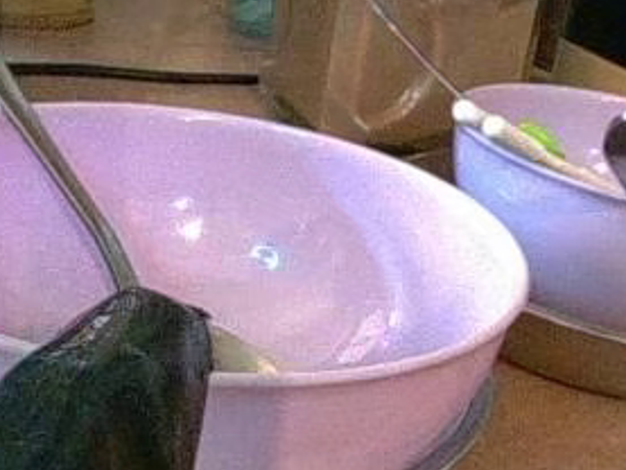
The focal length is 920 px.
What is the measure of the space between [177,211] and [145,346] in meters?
0.170

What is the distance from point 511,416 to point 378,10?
0.213 metres

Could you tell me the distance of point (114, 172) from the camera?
0.250 meters

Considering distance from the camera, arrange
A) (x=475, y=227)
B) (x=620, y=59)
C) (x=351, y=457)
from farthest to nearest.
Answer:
(x=620, y=59) > (x=475, y=227) > (x=351, y=457)

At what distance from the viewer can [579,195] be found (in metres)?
0.261

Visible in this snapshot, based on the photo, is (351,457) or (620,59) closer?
(351,457)

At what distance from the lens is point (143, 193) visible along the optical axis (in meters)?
0.250

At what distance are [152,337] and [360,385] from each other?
0.065 m

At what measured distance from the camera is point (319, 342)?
0.742 ft

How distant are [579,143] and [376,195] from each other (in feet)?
0.477

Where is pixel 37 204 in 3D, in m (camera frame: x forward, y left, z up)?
(0.231, 0.066, 0.007)

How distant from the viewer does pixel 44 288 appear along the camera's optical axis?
0.720ft

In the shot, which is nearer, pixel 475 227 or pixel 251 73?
pixel 475 227

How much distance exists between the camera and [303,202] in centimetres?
25.3

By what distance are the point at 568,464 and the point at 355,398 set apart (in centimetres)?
12.0

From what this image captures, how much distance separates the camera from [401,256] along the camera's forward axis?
0.769ft

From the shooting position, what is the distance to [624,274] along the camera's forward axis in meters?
0.262

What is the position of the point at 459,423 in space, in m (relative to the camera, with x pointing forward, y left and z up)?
(0.194, -0.032, -0.041)

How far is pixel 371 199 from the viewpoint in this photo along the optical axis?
24.8 cm

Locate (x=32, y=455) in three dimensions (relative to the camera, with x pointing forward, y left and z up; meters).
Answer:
(0.066, 0.019, -0.016)

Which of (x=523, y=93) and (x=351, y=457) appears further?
(x=523, y=93)

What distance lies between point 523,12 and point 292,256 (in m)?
0.232

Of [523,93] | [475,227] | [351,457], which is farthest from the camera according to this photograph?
[523,93]
